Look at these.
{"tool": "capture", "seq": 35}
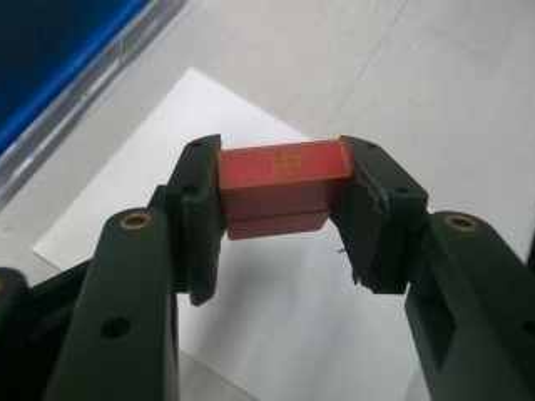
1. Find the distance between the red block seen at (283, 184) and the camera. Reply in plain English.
From the look of it, the red block seen at (283, 184) is 79 mm from the camera.
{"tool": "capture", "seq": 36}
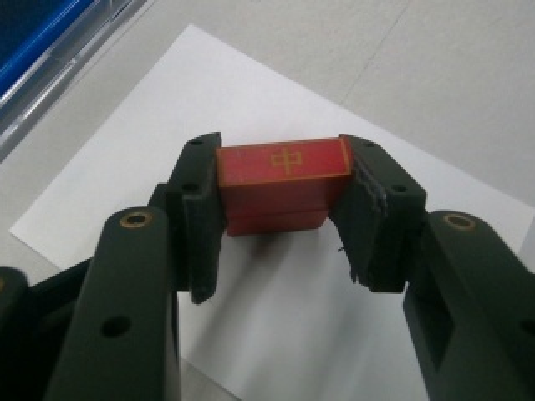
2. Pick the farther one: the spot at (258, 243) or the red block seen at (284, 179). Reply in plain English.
Checking the spot at (258, 243) against the red block seen at (284, 179), the farther from the camera turns out to be the spot at (258, 243).
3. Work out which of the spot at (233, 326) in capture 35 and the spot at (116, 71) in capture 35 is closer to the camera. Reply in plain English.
Comparing how far the spot at (233, 326) in capture 35 and the spot at (116, 71) in capture 35 are from the camera, the nearer is the spot at (233, 326) in capture 35.
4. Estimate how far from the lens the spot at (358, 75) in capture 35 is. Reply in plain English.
From the lens, the spot at (358, 75) in capture 35 is about 187 mm away.
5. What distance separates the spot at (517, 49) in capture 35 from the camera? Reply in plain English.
The image puts the spot at (517, 49) in capture 35 at a depth of 212 mm.
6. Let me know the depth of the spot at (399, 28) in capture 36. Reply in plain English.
The spot at (399, 28) in capture 36 is at a depth of 154 mm.
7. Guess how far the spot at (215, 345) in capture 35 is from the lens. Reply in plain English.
Measured from the camera, the spot at (215, 345) in capture 35 is 134 mm away.
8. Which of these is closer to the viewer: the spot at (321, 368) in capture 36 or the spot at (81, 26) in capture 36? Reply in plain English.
Between the spot at (321, 368) in capture 36 and the spot at (81, 26) in capture 36, the lens is nearest to the spot at (321, 368) in capture 36.
